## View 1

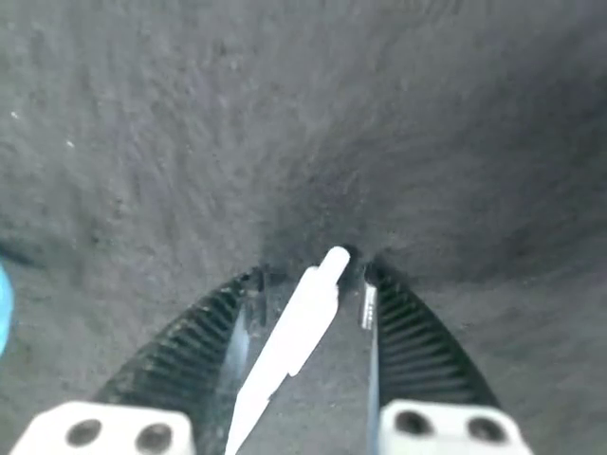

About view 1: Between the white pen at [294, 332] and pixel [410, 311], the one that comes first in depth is pixel [410, 311].
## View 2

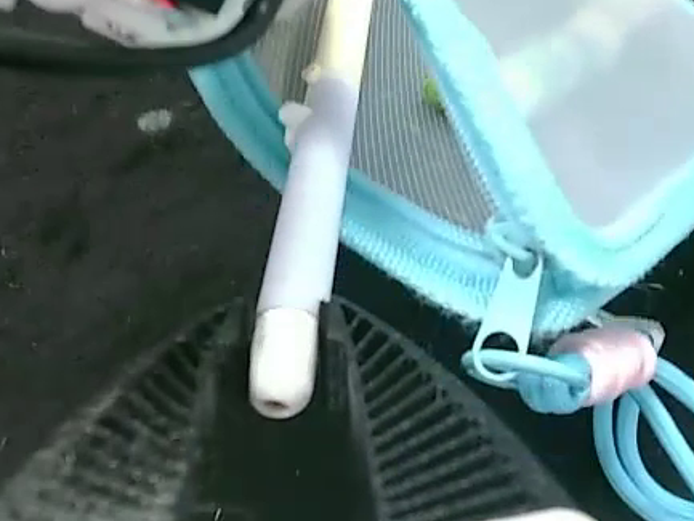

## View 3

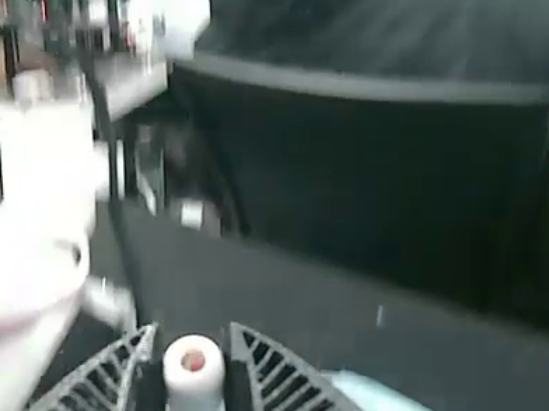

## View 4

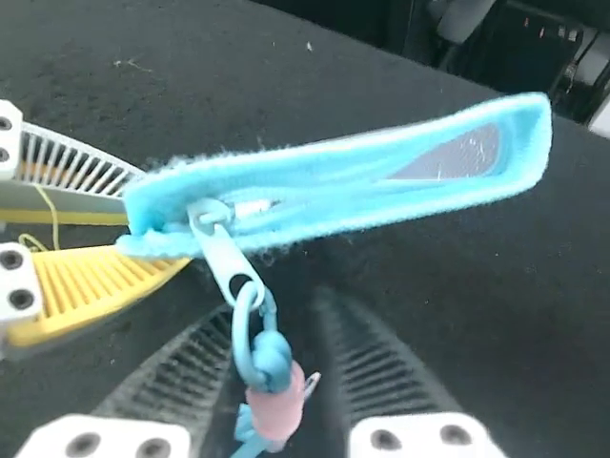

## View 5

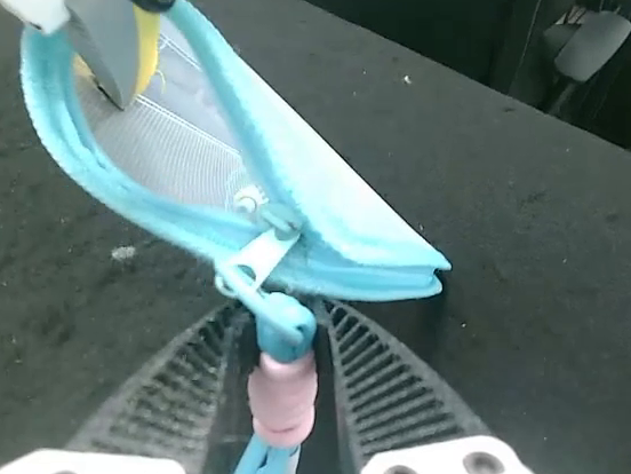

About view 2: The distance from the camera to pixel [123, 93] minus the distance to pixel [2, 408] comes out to 5 centimetres.
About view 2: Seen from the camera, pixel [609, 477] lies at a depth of 21 centimetres.
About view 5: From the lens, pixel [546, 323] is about 28 centimetres away.
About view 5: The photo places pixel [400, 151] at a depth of 36 centimetres.
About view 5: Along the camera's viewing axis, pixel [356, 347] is 11 centimetres out.
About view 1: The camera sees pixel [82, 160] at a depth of 11 centimetres.
